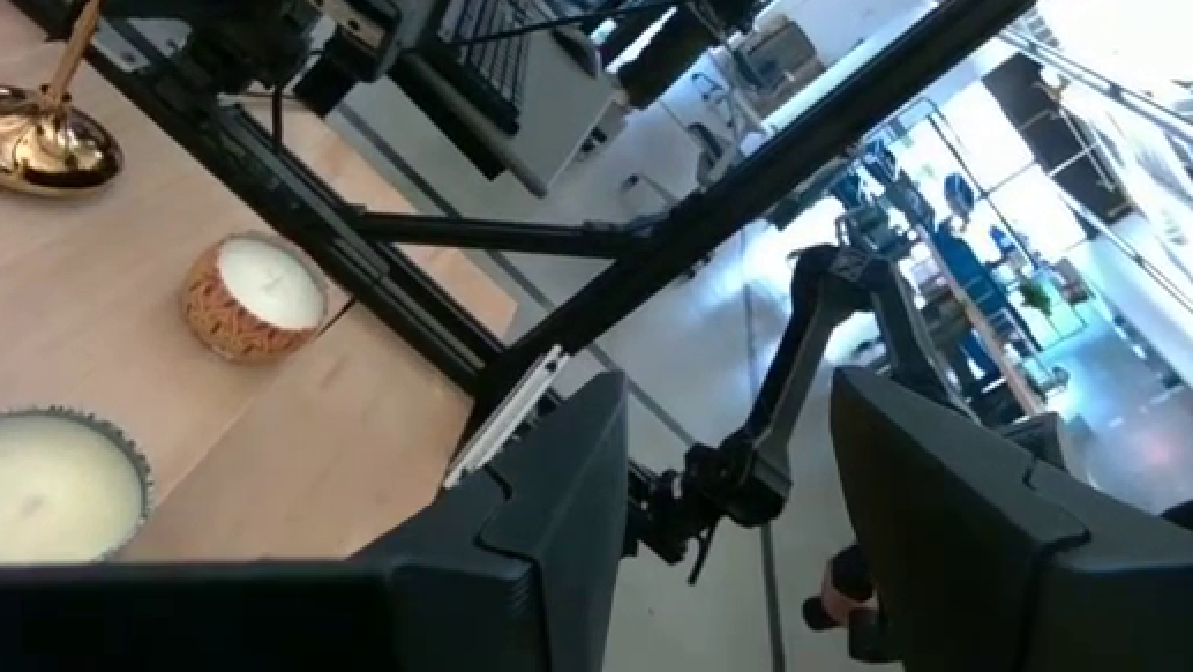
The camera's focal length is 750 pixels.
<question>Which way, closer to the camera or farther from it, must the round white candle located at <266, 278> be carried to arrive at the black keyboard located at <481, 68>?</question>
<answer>Farther</answer>
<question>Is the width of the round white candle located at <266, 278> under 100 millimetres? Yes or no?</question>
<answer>Yes</answer>
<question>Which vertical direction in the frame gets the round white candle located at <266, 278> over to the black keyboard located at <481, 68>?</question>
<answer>Up</answer>
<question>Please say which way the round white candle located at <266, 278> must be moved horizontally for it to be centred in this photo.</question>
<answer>Right</answer>
